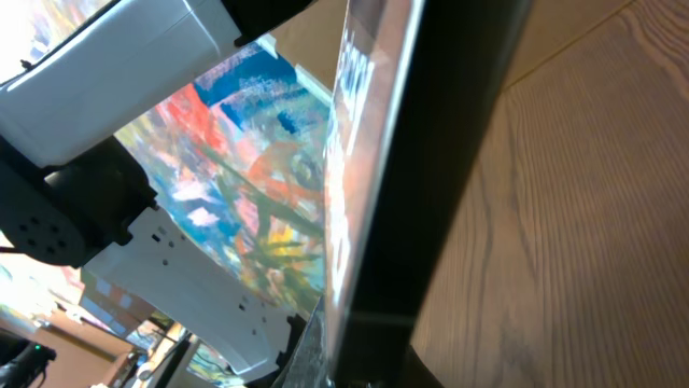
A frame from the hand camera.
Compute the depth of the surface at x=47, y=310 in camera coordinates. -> 2934 mm.
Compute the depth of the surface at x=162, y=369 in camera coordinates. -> 1282 mm.
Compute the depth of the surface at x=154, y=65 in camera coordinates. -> 204 mm.
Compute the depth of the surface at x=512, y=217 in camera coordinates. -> 453 mm.
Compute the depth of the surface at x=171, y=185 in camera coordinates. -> 1230 mm.
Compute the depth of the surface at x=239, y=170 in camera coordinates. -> 1077 mm.
